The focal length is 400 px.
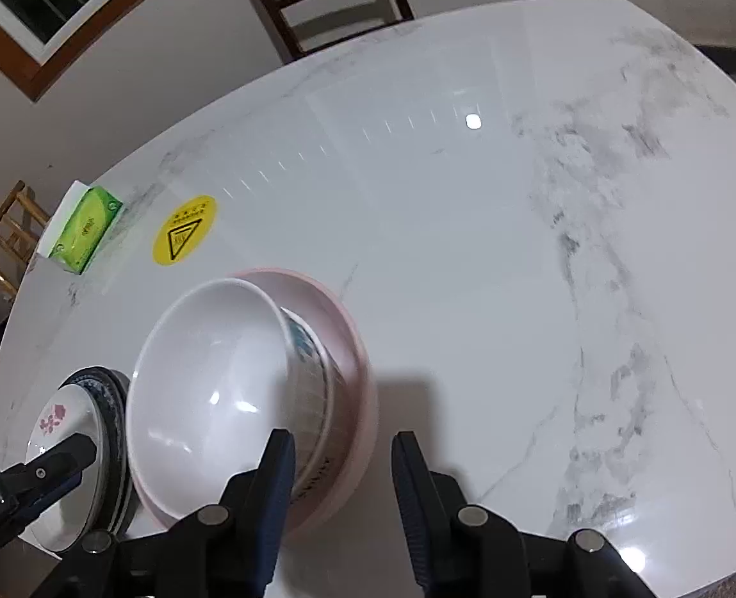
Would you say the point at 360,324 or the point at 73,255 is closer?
the point at 360,324

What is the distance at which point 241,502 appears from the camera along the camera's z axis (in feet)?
0.258

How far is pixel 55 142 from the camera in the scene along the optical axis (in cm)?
101.7

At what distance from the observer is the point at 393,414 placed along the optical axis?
0.748ft

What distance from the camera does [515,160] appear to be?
0.292m

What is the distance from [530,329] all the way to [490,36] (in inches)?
16.14

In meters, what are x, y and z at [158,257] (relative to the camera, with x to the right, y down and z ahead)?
(-0.240, -0.053, 0.406)

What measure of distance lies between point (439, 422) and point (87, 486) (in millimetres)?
329

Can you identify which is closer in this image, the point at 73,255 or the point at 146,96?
the point at 73,255

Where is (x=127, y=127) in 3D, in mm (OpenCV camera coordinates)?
(-809, -615, 1077)

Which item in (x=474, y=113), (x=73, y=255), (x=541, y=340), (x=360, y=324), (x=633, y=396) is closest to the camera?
(x=633, y=396)

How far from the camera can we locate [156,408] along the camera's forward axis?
0.183 meters

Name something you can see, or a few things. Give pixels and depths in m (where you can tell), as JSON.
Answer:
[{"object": "pink bowl", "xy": [355, 399]}, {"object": "white bowl", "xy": [214, 380], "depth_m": 0.189}]

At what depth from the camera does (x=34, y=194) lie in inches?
45.72

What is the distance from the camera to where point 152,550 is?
0.196 feet

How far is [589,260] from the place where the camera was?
0.231 metres

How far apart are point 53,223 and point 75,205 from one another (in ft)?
0.153

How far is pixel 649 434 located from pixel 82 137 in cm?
160.3
